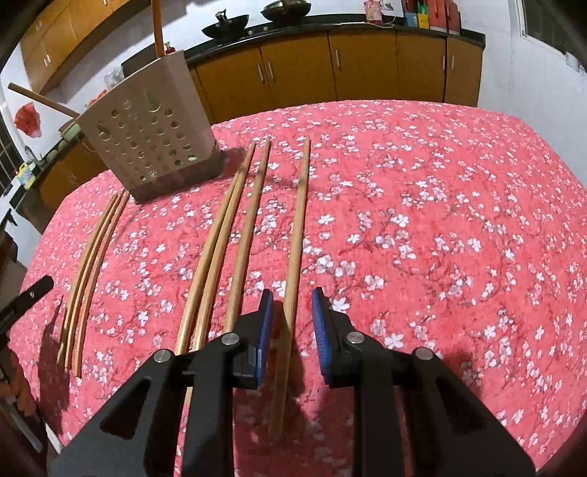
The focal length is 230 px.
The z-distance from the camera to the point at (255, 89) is 43 in.
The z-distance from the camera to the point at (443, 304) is 4 in.
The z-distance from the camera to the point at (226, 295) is 6 in.
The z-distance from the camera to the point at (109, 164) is 7 in.
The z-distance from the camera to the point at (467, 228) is 5 in.
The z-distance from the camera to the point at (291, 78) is 41 in.
